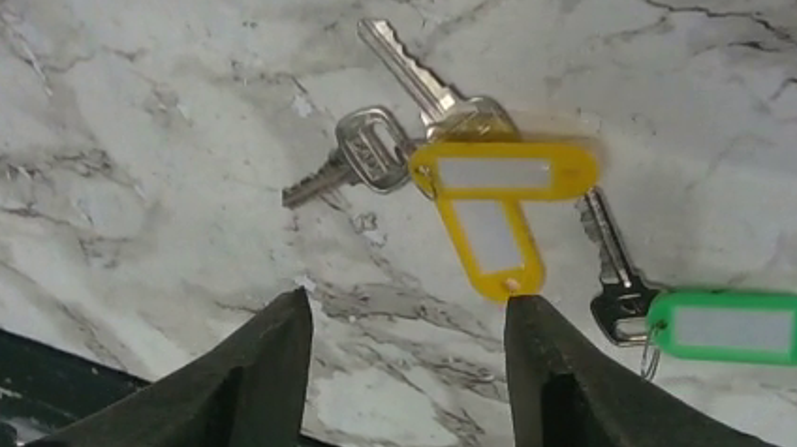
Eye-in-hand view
<question>Which side edge of the frame is the green-tagged key near x=745, y=327 closest to: right or left?</question>
<answer>Right</answer>
<question>If this photo were printed on clear film and viewed from the back, would the yellow-tagged key near x=499, y=171 be on the left or right of the green-tagged key near x=745, y=327?</question>
<answer>Right</answer>
